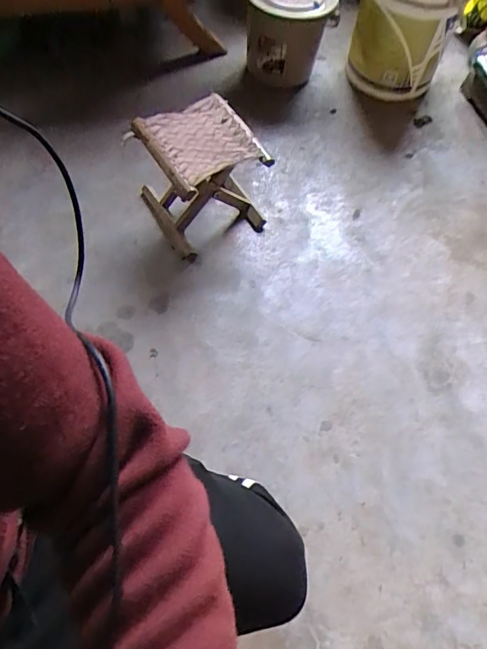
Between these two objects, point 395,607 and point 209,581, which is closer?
point 209,581

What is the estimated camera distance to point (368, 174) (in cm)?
131.9

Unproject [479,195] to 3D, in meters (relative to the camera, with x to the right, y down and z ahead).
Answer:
(0.617, -0.337, 1.251)

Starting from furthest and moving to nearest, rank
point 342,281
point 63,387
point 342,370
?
1. point 342,281
2. point 342,370
3. point 63,387

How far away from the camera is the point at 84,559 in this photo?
28.0 centimetres

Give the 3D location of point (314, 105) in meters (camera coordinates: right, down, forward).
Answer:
(0.204, -0.629, 1.371)

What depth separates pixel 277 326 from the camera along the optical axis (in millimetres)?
1046

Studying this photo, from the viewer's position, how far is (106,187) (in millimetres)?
1180

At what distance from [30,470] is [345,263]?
0.964 metres

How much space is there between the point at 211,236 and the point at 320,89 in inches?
23.76

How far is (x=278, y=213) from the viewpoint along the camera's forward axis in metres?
1.190

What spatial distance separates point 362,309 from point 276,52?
0.781 metres

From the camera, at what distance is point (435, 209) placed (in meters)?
1.248

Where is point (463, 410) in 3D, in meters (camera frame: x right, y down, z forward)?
(0.452, 0.176, 0.979)

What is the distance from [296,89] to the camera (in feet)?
4.646

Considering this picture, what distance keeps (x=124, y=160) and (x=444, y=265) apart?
2.663 ft

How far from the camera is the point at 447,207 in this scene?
1.249 m

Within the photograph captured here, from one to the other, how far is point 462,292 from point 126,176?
2.785 ft

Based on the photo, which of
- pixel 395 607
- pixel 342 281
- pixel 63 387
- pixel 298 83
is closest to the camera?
pixel 63 387

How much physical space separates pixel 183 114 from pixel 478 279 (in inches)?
30.38

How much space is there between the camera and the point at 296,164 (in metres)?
1.260

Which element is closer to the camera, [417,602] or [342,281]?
[417,602]
